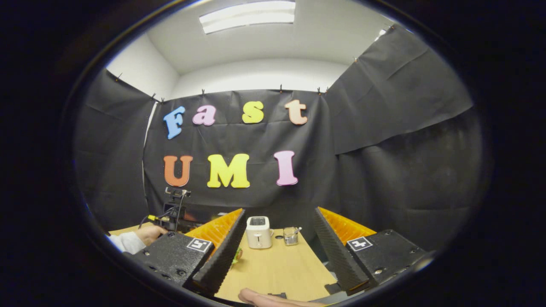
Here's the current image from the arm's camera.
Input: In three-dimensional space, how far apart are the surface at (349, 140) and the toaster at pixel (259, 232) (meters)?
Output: 0.90 meters
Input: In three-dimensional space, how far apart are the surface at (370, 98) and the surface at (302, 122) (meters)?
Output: 0.64 meters
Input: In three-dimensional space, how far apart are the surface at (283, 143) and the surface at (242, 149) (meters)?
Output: 0.34 meters
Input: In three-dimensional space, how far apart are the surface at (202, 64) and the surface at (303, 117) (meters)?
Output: 2.17 meters
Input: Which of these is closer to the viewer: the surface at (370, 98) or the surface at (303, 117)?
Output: the surface at (370, 98)
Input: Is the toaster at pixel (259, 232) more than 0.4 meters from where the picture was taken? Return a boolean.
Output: true
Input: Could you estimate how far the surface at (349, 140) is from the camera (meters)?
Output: 0.90 meters
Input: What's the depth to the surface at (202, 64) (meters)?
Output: 1.62 meters
